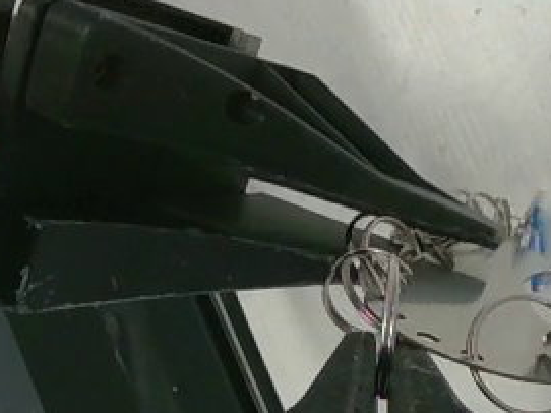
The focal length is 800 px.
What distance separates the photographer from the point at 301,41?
1.283 ft

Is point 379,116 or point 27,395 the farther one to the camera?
point 27,395

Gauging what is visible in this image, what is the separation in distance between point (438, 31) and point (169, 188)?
194 mm

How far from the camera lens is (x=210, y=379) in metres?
0.433

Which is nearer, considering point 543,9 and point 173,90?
point 173,90

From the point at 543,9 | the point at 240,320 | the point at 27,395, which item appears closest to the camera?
the point at 543,9

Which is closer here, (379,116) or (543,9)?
(543,9)

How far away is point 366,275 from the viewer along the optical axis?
200mm

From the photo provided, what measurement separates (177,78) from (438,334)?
0.083 m

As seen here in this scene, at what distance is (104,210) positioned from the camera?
0.603 feet

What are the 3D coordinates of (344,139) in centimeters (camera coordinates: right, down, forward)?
(2.0, -1.9, 23.4)

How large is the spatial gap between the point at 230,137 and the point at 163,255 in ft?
0.101

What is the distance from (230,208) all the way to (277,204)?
18 mm

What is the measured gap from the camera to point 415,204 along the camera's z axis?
0.199 metres

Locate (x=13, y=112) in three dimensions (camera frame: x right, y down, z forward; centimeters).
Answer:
(-5.1, -1.8, 16.8)

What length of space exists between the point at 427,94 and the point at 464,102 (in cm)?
1.8

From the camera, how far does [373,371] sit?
0.125m

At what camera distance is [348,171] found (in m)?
0.193

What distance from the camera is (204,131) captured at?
0.588ft

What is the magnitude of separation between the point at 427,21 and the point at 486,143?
6.1cm

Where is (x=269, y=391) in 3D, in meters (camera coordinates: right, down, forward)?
(-0.003, 0.096, 0.415)

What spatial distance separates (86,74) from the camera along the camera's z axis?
160 mm

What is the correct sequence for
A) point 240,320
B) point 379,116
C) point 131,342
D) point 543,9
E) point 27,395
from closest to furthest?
point 543,9
point 379,116
point 240,320
point 131,342
point 27,395
